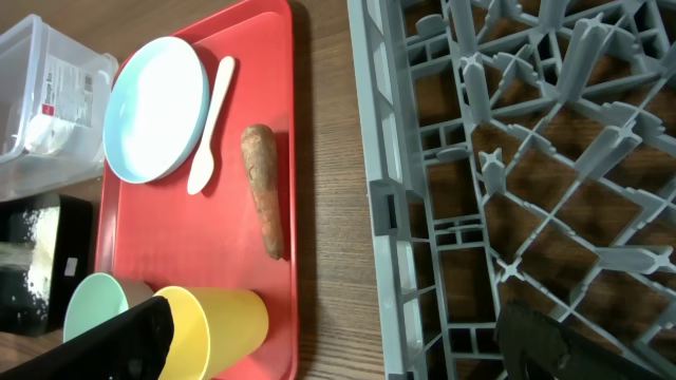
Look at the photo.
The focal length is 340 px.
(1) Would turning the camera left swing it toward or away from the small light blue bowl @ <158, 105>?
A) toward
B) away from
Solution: A) toward
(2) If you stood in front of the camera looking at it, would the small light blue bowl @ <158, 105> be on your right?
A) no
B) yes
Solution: B) yes
